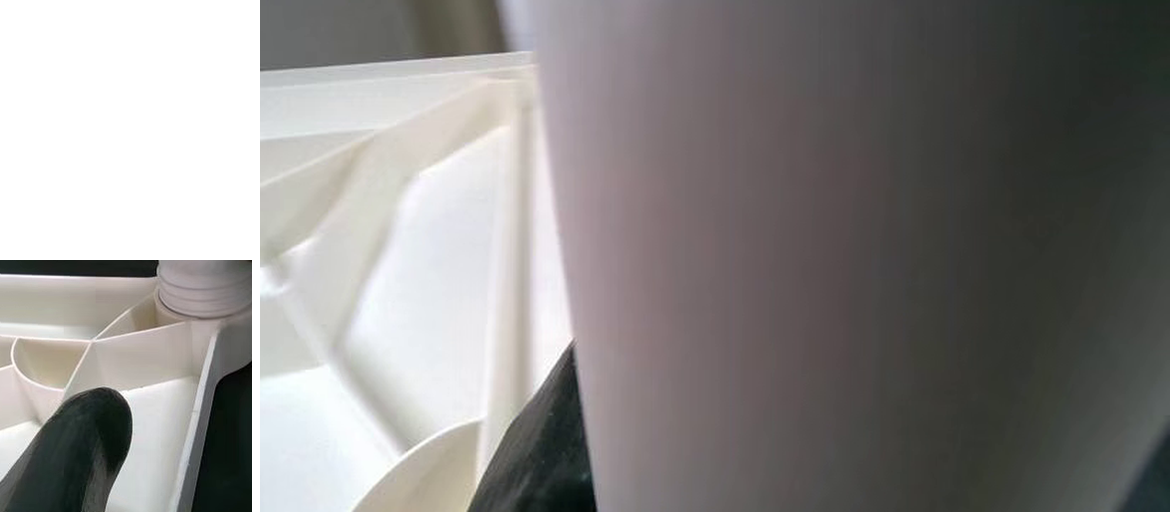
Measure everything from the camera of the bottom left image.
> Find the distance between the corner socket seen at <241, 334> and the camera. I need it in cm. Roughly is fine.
18 cm
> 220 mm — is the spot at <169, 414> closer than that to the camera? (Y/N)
Y
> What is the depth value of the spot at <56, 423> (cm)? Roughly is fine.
8 cm
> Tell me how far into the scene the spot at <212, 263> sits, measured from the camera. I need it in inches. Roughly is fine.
6 in
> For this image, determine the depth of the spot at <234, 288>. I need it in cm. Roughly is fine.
17 cm
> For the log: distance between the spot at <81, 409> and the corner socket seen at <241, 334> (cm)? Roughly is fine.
12 cm
